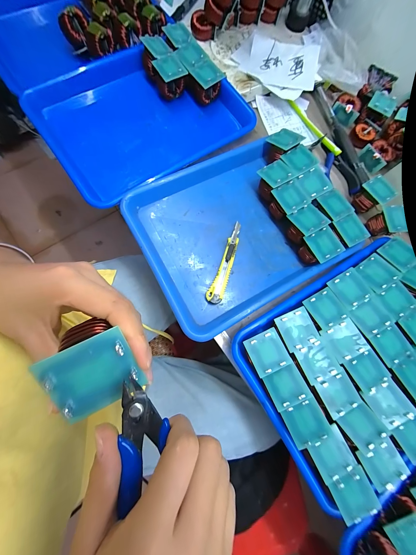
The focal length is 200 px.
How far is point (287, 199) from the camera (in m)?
0.31
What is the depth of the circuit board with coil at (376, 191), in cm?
34.4
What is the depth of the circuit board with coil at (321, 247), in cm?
32.0
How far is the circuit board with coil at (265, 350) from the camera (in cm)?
25.6
